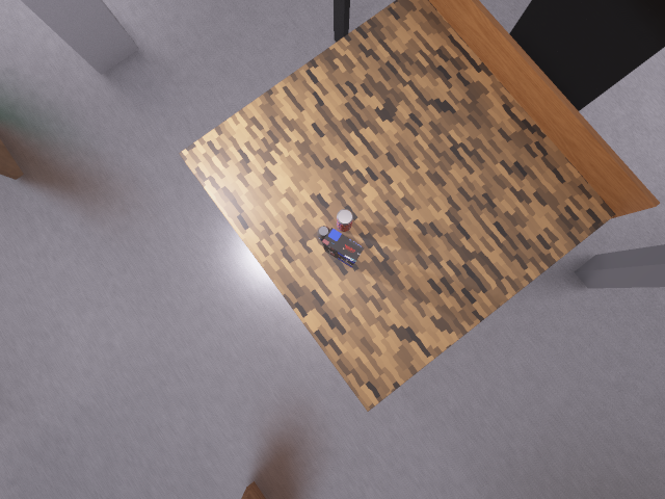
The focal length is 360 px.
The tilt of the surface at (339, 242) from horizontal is 0°.
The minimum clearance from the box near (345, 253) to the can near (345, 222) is 3.8 cm.
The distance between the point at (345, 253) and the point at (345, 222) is 13.6 cm.
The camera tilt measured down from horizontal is 83°.
